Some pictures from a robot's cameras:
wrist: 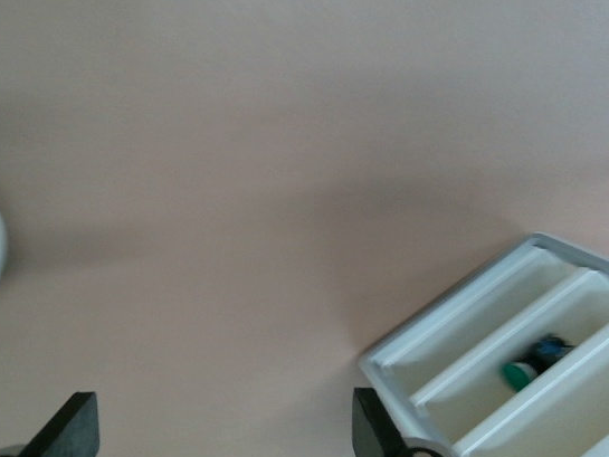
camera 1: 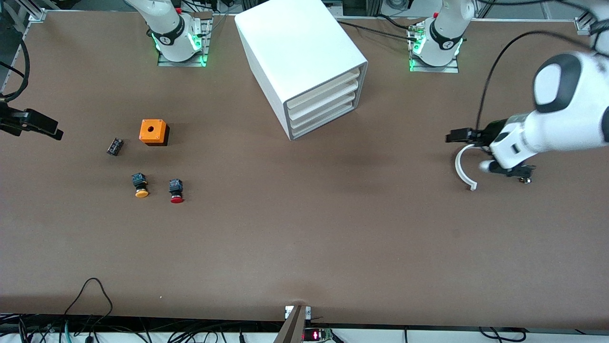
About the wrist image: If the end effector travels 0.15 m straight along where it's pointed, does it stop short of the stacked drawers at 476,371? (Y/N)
Y

